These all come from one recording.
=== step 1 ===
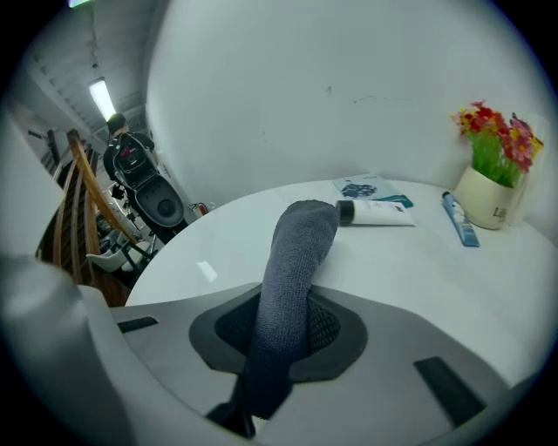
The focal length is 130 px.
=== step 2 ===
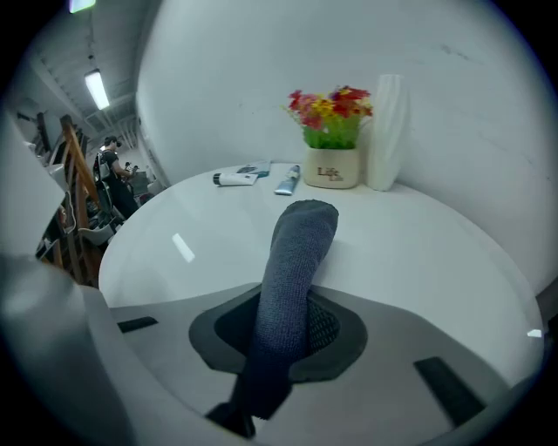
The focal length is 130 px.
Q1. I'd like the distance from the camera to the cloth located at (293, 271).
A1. Roughly 8.4 cm from the viewpoint.

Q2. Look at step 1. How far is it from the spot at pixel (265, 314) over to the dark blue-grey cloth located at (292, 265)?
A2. Somewhere around 3.7 cm.

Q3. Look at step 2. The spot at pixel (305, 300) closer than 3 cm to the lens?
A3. No

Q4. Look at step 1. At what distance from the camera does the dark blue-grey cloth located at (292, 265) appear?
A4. That's 8.6 cm.

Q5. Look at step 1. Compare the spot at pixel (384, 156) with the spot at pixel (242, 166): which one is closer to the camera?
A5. The spot at pixel (384, 156), it seems.

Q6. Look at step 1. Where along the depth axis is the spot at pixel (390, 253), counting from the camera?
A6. The camera is 13.8 cm from the spot at pixel (390, 253).

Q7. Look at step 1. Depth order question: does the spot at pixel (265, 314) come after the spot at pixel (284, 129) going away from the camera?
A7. No

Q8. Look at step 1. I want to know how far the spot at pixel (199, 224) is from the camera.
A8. Close to 32.8 cm.

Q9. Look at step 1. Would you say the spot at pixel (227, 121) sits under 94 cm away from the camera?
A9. Yes

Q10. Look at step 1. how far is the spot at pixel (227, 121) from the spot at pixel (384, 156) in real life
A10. Estimated: 59.8 cm.

